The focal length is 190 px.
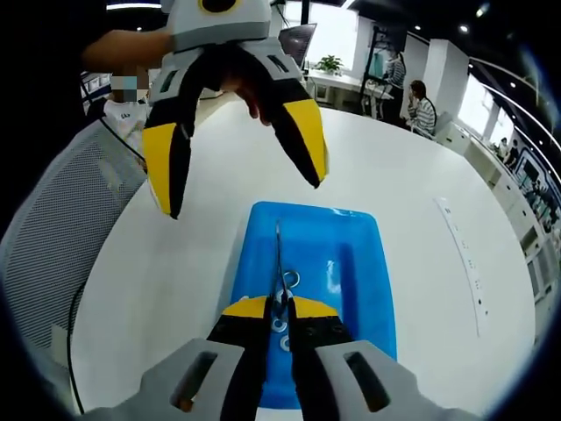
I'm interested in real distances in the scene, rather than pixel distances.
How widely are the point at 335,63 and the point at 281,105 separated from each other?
10.278 feet

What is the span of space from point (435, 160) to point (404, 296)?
20.86 inches

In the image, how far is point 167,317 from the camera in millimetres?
136

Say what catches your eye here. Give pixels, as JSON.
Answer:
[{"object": "tweezers", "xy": [279, 254]}]

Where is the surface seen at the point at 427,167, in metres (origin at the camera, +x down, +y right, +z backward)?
(-0.127, 0.400, -0.382)

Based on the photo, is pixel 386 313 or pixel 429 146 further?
pixel 429 146

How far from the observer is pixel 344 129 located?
1.512 ft

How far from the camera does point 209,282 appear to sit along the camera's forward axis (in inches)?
6.64

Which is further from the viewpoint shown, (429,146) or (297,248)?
(429,146)

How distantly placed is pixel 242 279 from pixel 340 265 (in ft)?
0.364

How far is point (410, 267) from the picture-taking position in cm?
19.0

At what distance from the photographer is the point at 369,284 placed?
0.148 metres

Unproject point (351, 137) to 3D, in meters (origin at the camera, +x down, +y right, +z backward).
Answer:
(-0.200, 0.182, -0.427)

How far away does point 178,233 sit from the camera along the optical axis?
8.04 inches

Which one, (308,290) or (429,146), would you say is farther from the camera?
(429,146)

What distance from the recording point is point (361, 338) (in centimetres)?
12.9

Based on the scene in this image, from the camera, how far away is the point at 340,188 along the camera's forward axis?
0.281m

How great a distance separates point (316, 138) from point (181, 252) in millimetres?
185
